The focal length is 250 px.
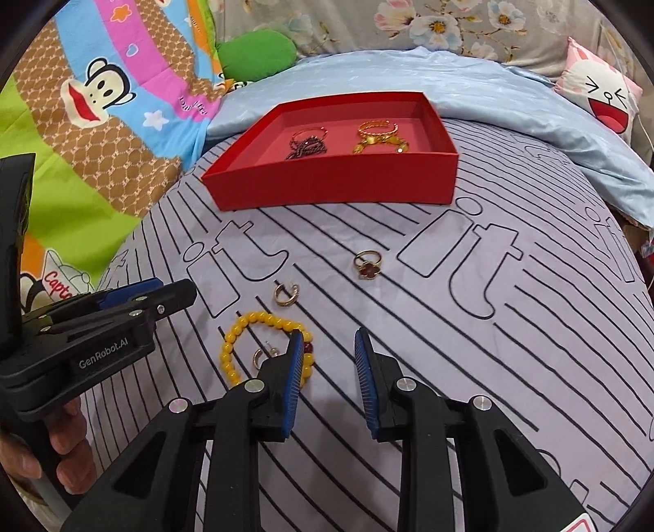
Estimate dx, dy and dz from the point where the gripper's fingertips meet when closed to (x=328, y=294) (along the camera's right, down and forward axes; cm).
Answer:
(-0.2, -2.4, 4.2)

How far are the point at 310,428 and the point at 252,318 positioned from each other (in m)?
0.08

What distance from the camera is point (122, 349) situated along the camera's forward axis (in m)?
0.08

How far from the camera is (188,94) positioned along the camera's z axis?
471 mm

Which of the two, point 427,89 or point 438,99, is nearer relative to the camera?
point 438,99

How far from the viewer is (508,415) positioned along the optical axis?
99 mm

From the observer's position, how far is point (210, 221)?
10.07 inches

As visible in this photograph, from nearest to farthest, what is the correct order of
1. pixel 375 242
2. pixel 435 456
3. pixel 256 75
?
pixel 435 456, pixel 375 242, pixel 256 75

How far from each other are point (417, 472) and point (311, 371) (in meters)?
0.10

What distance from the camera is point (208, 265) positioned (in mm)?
213

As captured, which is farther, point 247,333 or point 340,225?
point 340,225

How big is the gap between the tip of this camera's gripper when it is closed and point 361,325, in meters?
0.03

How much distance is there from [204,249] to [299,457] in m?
0.20

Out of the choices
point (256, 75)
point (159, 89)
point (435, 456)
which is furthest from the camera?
point (256, 75)

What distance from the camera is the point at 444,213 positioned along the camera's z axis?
0.20 meters

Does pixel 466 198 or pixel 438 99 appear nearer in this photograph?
pixel 466 198

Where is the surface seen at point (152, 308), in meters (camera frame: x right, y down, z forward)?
(-0.098, 0.018, 0.115)

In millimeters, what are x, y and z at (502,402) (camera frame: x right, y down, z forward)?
(98, 71, 105)

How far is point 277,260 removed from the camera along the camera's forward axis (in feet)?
0.65

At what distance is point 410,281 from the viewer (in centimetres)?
16.5

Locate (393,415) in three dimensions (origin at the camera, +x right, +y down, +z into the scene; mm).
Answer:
(20, 43, 68)

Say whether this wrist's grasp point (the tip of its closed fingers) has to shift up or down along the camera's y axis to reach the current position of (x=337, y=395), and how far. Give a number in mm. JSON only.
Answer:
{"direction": "down", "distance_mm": 31}

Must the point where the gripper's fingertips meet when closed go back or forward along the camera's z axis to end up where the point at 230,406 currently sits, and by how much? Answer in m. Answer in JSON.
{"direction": "back", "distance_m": 0.063}

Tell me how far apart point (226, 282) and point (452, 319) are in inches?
6.71

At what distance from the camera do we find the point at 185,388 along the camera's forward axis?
147 millimetres

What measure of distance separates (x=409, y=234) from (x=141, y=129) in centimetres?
53.3

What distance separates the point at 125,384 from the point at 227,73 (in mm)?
1035
